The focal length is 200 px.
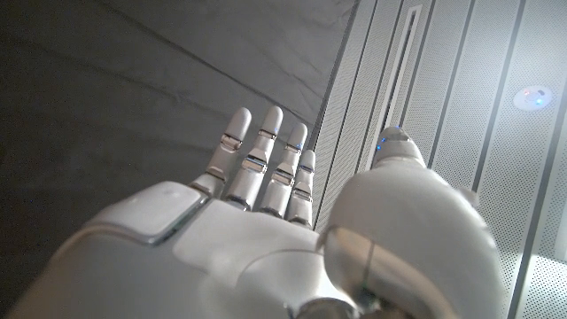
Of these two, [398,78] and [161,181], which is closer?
[161,181]

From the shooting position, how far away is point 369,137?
136.4 cm

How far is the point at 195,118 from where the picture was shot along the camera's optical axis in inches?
16.97

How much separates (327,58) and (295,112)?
9.09 inches

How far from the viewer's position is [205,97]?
17.27 inches

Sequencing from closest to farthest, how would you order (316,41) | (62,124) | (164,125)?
(62,124)
(164,125)
(316,41)

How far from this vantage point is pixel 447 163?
3.591ft

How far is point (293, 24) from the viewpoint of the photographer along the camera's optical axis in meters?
0.57

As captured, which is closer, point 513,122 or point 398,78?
point 513,122

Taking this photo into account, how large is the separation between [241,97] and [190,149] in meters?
0.17

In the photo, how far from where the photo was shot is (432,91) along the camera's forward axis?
121.6 cm

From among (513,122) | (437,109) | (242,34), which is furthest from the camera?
(437,109)

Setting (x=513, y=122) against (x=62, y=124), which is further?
(x=513, y=122)

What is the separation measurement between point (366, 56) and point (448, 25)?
0.49 metres

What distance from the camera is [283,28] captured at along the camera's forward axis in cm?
55.0

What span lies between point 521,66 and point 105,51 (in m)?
1.66

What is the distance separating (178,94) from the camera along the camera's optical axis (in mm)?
400

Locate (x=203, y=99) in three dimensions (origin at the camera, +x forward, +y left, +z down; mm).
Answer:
(436, 185, -137)

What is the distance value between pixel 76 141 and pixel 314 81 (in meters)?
0.61

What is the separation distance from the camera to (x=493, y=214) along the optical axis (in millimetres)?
946

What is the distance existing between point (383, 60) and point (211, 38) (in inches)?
55.29

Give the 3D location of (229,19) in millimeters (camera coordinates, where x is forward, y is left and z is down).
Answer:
(443, 130, -307)

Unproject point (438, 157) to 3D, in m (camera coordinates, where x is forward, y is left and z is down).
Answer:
(1.128, -0.866, -0.049)
